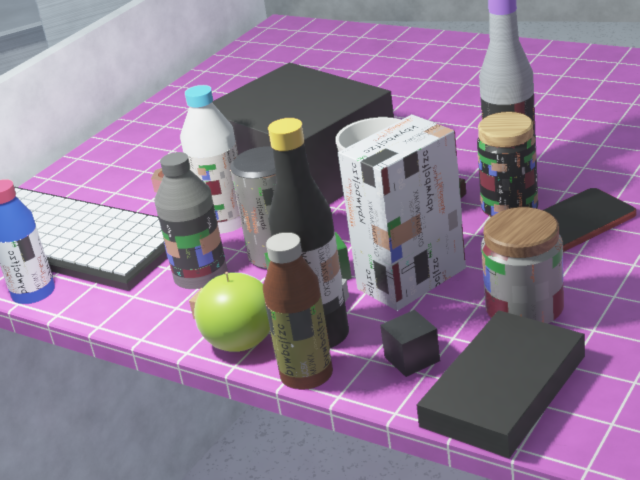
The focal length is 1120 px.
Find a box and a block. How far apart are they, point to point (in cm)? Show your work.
Box: pixel (501, 383), depth ≈ 98.0 cm
Block: pixel (410, 343), depth ≈ 103.3 cm
Gap across the image ≈ 8.1 cm
Depth gap = 103.3 - 98.0 = 5.3 cm
Distance = √(gap across the image² + depth gap²) = √(8.1² + 5.3²) = 9.7 cm
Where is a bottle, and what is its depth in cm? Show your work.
Position in the image: (296, 315)
Edge pixels: (268, 316), (322, 306)
Size in the image = √((322 - 268)² + (316 - 306)²) = 55 px
True size ≈ 5.0 cm
Distance = focal length × true size / size in the image = 1120 × 5.0 / 55 = 101.8 cm
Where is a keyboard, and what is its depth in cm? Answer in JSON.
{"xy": [96, 239], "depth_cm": 131.1}
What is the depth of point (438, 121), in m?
1.490
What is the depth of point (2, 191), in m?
1.182
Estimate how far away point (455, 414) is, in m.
0.954
